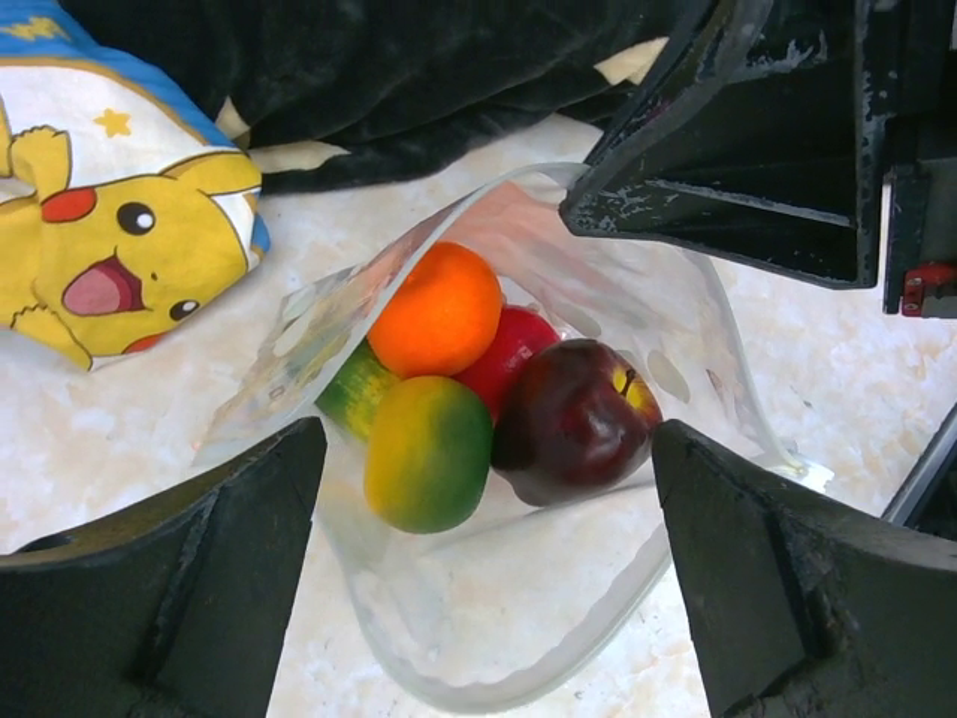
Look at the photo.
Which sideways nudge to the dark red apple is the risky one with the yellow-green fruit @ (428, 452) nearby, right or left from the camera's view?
left
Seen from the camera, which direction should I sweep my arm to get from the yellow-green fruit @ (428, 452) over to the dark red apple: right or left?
right
